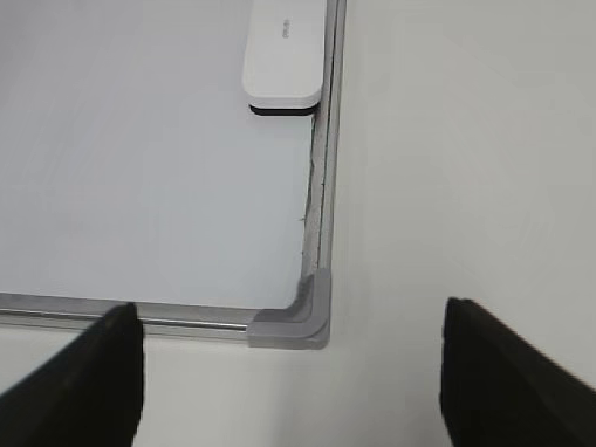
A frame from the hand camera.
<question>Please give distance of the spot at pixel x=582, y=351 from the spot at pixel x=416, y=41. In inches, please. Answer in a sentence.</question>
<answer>Measured in 3D, the distance from the spot at pixel x=582, y=351 to the spot at pixel x=416, y=41 is 11.6 inches.</answer>
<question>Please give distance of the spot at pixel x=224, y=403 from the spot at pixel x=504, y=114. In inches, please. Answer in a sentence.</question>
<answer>Measured in 3D, the distance from the spot at pixel x=224, y=403 to the spot at pixel x=504, y=114 is 12.0 inches.</answer>
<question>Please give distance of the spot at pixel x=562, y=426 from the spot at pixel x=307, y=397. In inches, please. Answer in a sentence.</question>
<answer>Measured in 3D, the distance from the spot at pixel x=562, y=426 to the spot at pixel x=307, y=397 is 10.9 inches.</answer>
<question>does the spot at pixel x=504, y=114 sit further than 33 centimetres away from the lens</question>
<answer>Yes.</answer>
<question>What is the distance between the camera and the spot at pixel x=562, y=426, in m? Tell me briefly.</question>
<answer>The depth of the spot at pixel x=562, y=426 is 0.076 metres.</answer>
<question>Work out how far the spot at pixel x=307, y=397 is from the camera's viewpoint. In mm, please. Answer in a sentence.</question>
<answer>The range from the camera to the spot at pixel x=307, y=397 is 340 millimetres.</answer>
